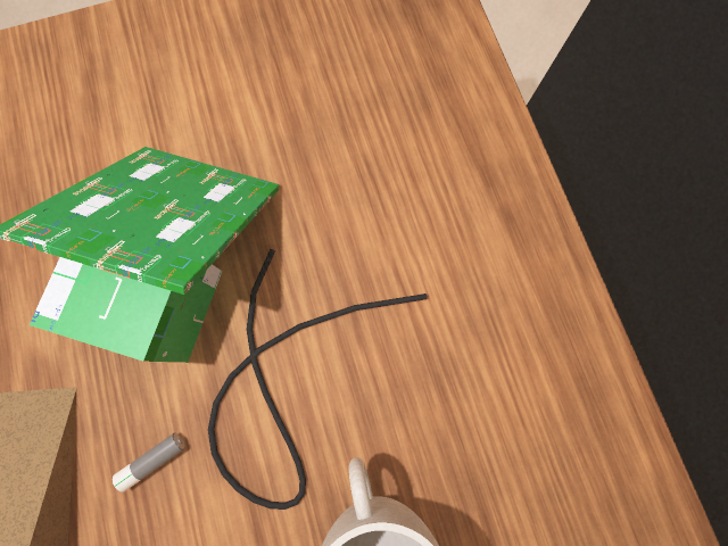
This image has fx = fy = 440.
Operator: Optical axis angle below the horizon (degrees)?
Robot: 78
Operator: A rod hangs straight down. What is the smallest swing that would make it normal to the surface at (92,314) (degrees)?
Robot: 0
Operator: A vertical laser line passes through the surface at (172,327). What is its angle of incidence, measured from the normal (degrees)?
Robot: 90
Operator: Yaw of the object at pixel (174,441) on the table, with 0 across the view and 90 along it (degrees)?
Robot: 35
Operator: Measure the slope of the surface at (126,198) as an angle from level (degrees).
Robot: 42
